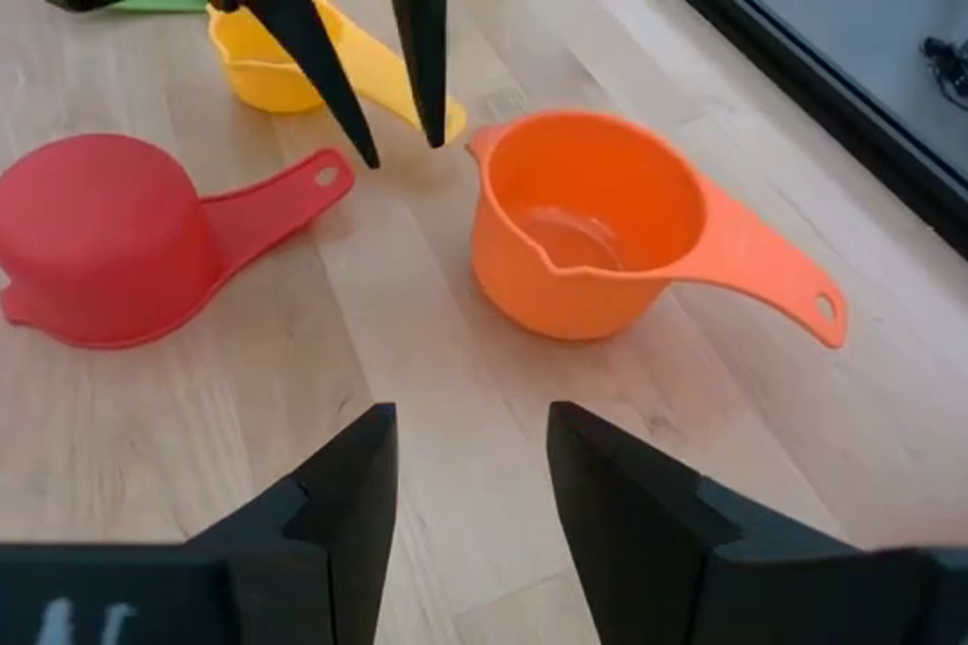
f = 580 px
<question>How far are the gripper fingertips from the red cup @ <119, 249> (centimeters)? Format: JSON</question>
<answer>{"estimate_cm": 14.2}</answer>
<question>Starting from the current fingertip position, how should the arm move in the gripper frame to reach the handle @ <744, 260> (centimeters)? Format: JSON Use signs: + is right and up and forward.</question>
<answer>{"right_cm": 10.3, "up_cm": 0.7, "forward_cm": 10.0}</answer>
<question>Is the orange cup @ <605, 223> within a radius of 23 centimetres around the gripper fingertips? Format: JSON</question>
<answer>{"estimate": true}</answer>
